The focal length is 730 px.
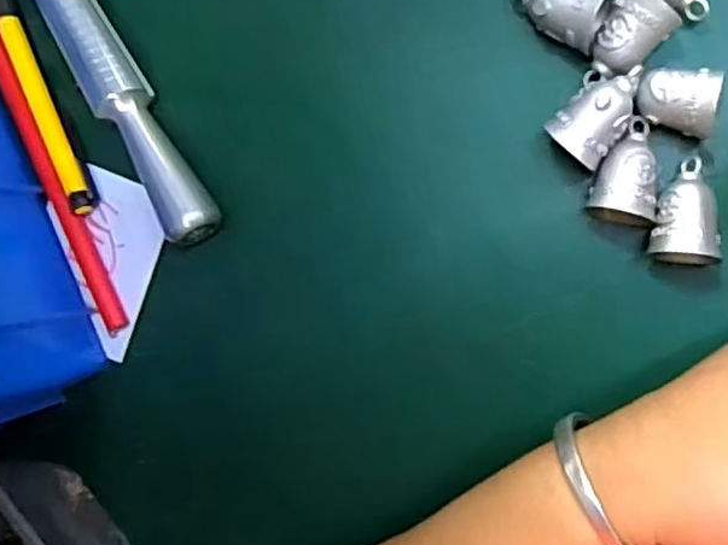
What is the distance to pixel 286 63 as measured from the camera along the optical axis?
30.1cm

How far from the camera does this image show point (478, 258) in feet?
0.946

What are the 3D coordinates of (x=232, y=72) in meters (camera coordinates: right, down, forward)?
(-0.053, -0.083, 0.304)

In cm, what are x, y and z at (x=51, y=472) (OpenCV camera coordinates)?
(-12.5, 8.0, 31.5)

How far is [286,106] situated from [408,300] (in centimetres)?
9.5

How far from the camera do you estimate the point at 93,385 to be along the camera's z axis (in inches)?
12.66

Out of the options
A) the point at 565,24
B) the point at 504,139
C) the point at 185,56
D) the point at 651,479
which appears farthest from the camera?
the point at 185,56

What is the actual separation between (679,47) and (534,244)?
9.1cm

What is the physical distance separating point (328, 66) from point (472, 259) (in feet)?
0.324

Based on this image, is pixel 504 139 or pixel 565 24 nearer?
pixel 565 24

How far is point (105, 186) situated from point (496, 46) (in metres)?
0.173

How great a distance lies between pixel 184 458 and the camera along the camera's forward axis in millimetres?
327

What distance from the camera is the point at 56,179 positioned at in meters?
0.312

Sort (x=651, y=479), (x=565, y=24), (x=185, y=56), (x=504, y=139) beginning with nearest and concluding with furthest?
(x=651, y=479)
(x=565, y=24)
(x=504, y=139)
(x=185, y=56)

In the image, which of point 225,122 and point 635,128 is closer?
point 635,128

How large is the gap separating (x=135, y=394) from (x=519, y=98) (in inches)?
7.98

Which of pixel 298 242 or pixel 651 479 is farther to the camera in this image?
pixel 298 242

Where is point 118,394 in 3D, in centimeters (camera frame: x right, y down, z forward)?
(-10.2, 5.1, 32.3)

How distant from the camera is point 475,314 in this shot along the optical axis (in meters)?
0.293

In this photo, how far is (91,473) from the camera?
325mm

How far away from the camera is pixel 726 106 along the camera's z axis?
251mm

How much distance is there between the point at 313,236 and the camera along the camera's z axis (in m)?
0.308

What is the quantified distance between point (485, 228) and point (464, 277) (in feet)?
0.073
